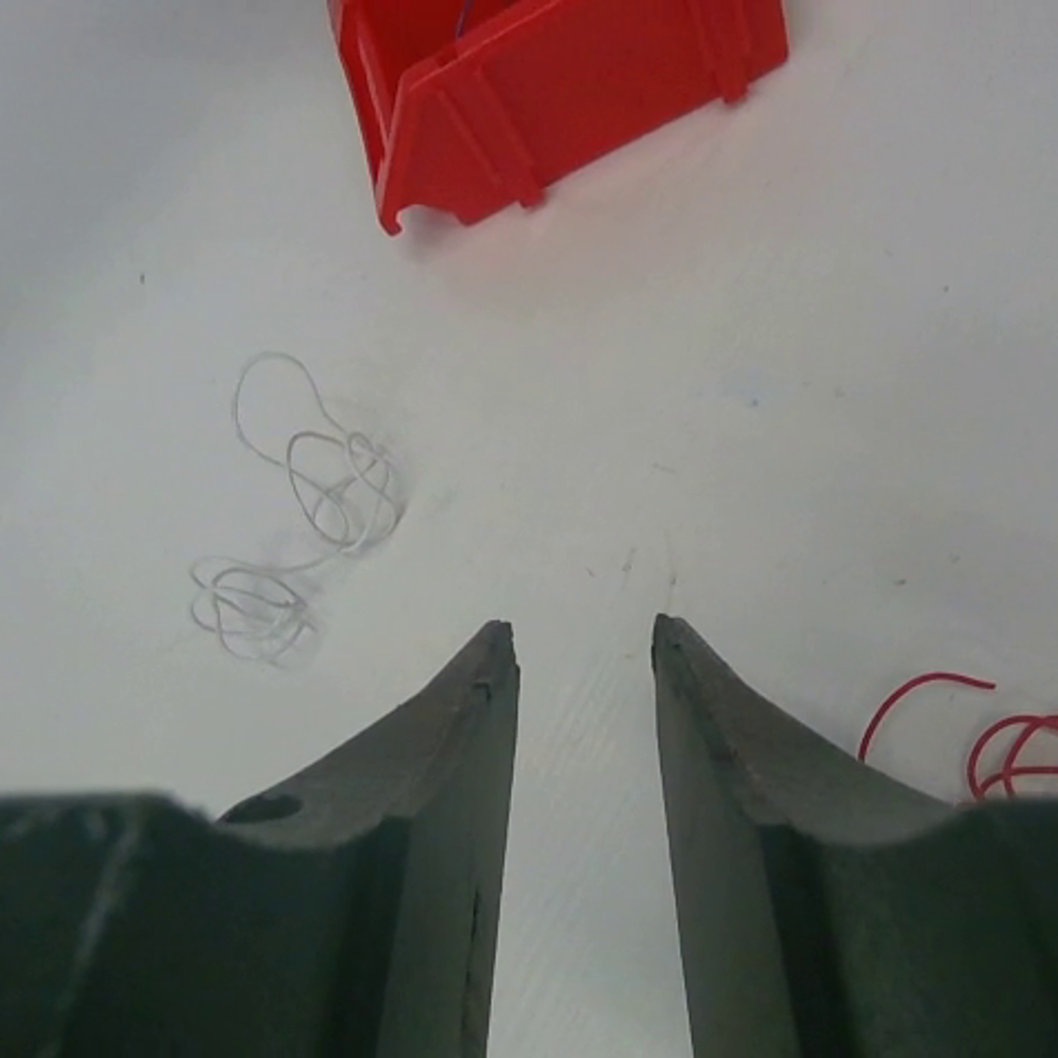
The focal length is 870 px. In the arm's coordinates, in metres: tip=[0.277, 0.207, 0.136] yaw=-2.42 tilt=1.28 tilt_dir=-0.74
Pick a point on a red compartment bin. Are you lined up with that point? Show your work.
Red compartment bin: at (487, 92)
Going straight down, the gripper lands at: (728, 740)
Gap right in the image ≈ -0.057 m
Gap up in the image ≈ 0.212 m
Image right, in the arm's axes = (cos(yaw), sin(yaw)) = (cos(-2.42), sin(-2.42)) = (-0.751, -0.661)
Image up, in the arm's axes = (-sin(yaw), cos(yaw)) = (0.661, -0.751)
Move = gap right * image right + gap up * image up = -0.057 * (-0.751, -0.661) + 0.212 * (0.661, -0.751) = (0.183, -0.122) m
Goal = tip + move = (0.277, 0.207) + (0.183, -0.122) = (0.460, 0.085) m
Distance to move = sqrt(0.183^2 + (-0.122)^2) = 0.220 m
Lined up (within 0.02 m)? 0.220 >= 0.02, so no
